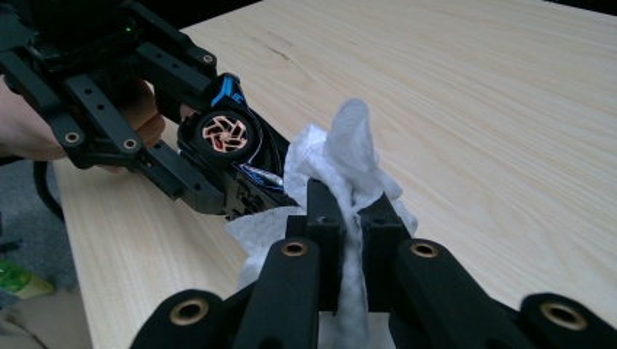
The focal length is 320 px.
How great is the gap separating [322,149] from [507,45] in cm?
36.4

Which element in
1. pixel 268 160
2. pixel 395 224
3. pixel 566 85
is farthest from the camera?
pixel 566 85

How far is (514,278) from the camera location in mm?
179

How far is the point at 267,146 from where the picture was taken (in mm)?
136

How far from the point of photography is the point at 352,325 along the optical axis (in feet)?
0.254

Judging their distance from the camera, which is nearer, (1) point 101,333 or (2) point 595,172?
(1) point 101,333

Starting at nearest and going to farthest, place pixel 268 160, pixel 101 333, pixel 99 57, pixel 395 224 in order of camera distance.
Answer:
pixel 395 224 < pixel 268 160 < pixel 99 57 < pixel 101 333

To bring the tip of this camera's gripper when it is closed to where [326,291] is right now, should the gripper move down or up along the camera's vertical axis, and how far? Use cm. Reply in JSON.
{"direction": "down", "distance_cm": 2.2}

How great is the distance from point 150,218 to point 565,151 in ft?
1.040

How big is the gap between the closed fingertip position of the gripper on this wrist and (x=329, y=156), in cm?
2.0

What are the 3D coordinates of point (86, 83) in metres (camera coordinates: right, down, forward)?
(-0.104, -0.042, 0.147)

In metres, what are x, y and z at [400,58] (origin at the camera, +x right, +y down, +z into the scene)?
(0.104, -0.130, 0.355)

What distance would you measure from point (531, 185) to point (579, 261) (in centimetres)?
5.8

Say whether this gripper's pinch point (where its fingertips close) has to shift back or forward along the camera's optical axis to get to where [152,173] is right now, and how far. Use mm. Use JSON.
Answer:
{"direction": "forward", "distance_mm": 33}

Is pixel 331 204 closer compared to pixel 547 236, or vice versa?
pixel 331 204

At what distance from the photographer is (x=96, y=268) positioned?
0.688ft

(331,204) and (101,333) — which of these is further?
(101,333)

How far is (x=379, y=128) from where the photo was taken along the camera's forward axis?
0.914 ft

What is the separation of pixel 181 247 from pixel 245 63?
9.89 inches

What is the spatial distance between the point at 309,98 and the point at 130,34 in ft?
0.600

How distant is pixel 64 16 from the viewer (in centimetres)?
14.5

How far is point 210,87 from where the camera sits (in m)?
0.170

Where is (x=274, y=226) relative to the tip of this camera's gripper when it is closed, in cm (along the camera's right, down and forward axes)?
(-2.1, 1.2, 0.2)

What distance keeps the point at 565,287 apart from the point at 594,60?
27.1cm

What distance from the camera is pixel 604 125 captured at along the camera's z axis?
0.254 m

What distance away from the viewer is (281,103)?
1.044ft

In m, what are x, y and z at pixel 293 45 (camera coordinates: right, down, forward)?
(-0.019, -0.164, 0.404)
